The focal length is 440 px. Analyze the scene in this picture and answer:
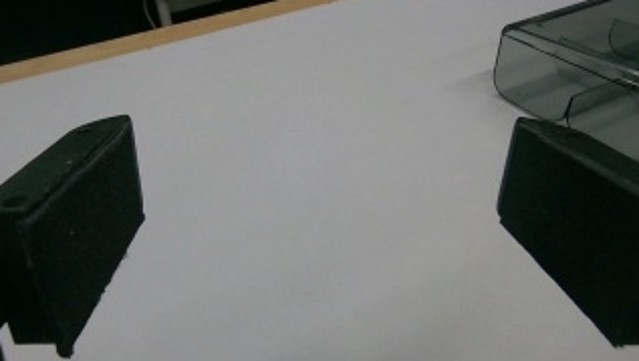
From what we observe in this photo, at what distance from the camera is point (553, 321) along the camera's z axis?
192 millimetres

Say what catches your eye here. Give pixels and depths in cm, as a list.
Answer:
- box (617, 69): 24.8 cm

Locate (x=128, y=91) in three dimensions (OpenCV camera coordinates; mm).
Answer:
(-161, -75, 354)

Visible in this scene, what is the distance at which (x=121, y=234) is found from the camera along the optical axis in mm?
88

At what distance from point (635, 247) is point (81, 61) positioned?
494 millimetres

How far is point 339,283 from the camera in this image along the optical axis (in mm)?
208

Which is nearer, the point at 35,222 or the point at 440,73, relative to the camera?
the point at 35,222

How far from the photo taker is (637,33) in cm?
29.6

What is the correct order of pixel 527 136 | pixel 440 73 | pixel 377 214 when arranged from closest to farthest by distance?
1. pixel 527 136
2. pixel 377 214
3. pixel 440 73

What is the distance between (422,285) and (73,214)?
0.167 meters

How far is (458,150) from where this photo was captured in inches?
10.96

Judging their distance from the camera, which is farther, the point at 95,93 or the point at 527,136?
the point at 95,93

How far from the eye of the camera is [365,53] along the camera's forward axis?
1.269ft

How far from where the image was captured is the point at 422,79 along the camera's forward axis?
348 millimetres

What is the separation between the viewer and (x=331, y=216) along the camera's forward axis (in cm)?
24.0

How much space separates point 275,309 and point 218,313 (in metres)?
0.025

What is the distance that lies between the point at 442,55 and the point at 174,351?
1.025ft

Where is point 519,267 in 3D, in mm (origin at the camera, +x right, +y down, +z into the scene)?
(93, 40, 213)
